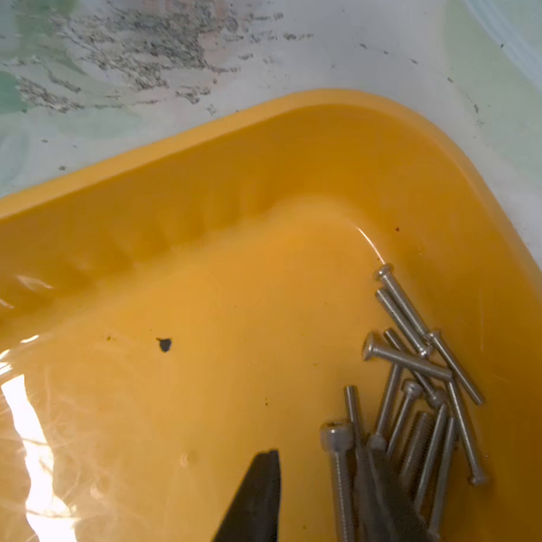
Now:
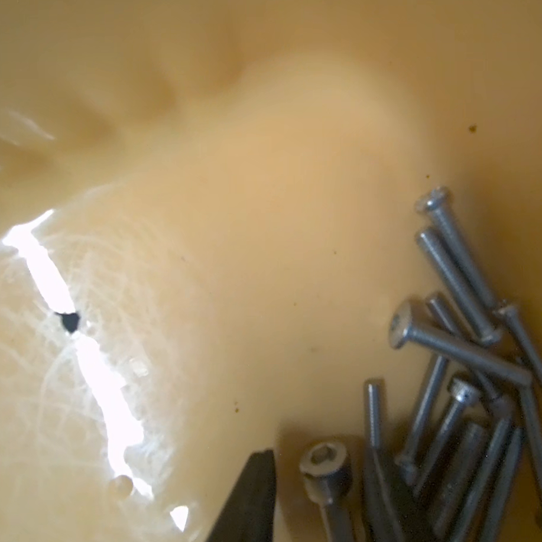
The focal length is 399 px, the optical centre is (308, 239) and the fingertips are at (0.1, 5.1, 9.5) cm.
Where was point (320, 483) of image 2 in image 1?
[330, 440]
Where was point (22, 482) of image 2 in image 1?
[123, 453]
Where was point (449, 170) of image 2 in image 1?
[389, 253]
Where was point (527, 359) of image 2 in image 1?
[449, 364]
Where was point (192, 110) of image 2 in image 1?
[245, 222]
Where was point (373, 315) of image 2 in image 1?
[350, 342]
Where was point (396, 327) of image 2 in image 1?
[365, 348]
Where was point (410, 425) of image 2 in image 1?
[380, 411]
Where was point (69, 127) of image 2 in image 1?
[182, 230]
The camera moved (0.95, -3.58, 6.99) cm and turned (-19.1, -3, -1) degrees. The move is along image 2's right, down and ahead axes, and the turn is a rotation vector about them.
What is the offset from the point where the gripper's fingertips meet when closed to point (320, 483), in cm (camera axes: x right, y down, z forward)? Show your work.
Same point in image 1: (330, 440)
Lens distortion: small
Corrected for the turn = (330, 440) rotated by (19.1, 3, 1) degrees = (346, 293)
Disparity in y = 293 - 483 = -190 px
Pixels from centre = 293 - 239 = 54 px
Depth = (focal length * move down - pixels from centre * move ahead) / disparity = (399 * (-3.58) - 54 * 6.99) / (-190) = (-1428.42 - 377.46) / (-190) = -1805.88 / (-190) = 9.5 cm
Right of the camera ~ 0.3 cm
Down from the camera ~ 5.4 cm
From the fingertips = (right, down, depth) - fingertips = (0.3, 5.4, 9.5) - (0.1, 5.1, 9.5) = (0.2, 0.3, 0.0) cm
Is that point where the fingertips would close? yes
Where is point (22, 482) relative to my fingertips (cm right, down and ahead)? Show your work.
Same point in image 1: (123, 453)
Lens distortion: small
Corrected for the turn = (123, 453) rotated by (19.1, 3, 1) degrees = (164, 298)
Disparity in y = 298 - 482 = -184 px
Pixels from centre = 298 - 239 = 59 px
Depth = (focal length * move down - pixels from centre * move ahead) / disparity = (399 * (-3.58) - 59 * 6.99) / (-184) = (-1428.42 - 412.41) / (-184) = -1840.83 / (-184) = 10.0 cm
Right of the camera ~ -7.2 cm
Down from the camera ~ 5.7 cm
From the fingertips = (right, down, depth) - fingertips = (-7.2, 5.7, 10.0) - (0.1, 5.1, 9.5) = (-7.3, 0.6, 0.5) cm
Is that point where the fingertips would close? no
